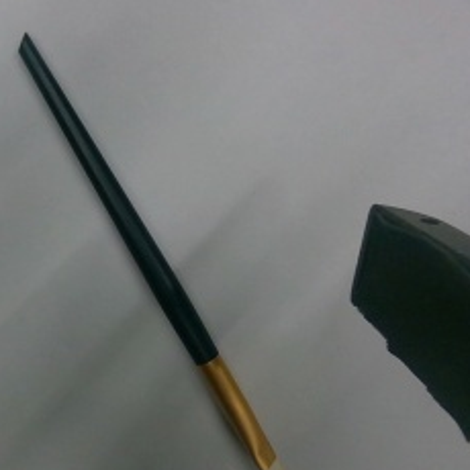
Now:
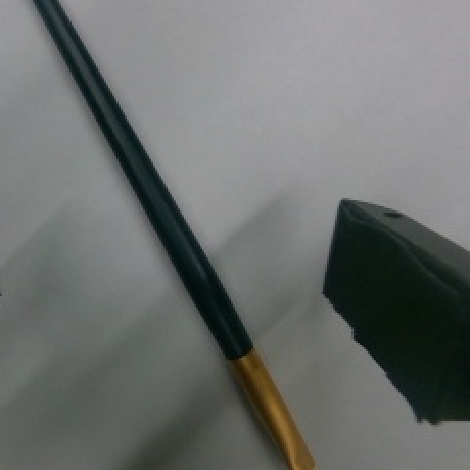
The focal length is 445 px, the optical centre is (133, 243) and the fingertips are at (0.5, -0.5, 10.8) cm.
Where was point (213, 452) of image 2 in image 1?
[188, 449]
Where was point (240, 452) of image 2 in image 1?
[211, 449]
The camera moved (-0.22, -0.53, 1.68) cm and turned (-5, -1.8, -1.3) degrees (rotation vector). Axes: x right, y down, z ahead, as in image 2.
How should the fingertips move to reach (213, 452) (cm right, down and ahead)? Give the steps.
Same point in image 1: (188, 449)
Lens distortion: small
Corrected for the turn = (188, 449) rotated by (5, 1.8, 1.3) degrees = (196, 406)
Parallax in y = 406 - 452 = -46 px
Pixels from centre = 406 - 243 = 163 px
Depth = (focal length * move down - pixels from centre * move ahead) / parallax = (445 * (-0.53) - 163 * 1.68) / (-46) = (-235.85 - 273.84) / (-46) = -509.69 / (-46) = 11.1 cm
Right of the camera = (x - centre x) * depth / focal length = (213 - 133) * 11.1 / 445 = 2.0 cm
Down from the camera = (y - centre y) * depth / focal length = (452 - 243) * 11.1 / 445 = 5.2 cm
Offset = (right, down, depth) - fingertips = (2.0, 5.2, 11.1) - (0.5, -0.5, 10.8) = (1.5, 5.7, 0.3) cm
If I closed now, would that point be between the fingertips? no
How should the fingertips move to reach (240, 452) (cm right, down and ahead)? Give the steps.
Same point in image 1: (211, 449)
Lens distortion: small
Corrected for the turn = (211, 449) rotated by (5, 1.8, 1.3) degrees = (218, 406)
Parallax in y = 406 - 452 = -46 px
Pixels from centre = 406 - 243 = 163 px
Depth = (focal length * move down - pixels from centre * move ahead) / parallax = (445 * (-0.53) - 163 * 1.68) / (-46) = (-235.85 - 273.84) / (-46) = -509.69 / (-46) = 11.1 cm
Right of the camera = (x - centre x) * depth / focal length = (240 - 133) * 11.1 / 445 = 2.7 cm
Down from the camera = (y - centre y) * depth / focal length = (452 - 243) * 11.1 / 445 = 5.2 cm
Offset = (right, down, depth) - fingertips = (2.7, 5.2, 11.1) - (0.5, -0.5, 10.8) = (2.2, 5.7, 0.3) cm
If I closed now, would that point be between the fingertips? no
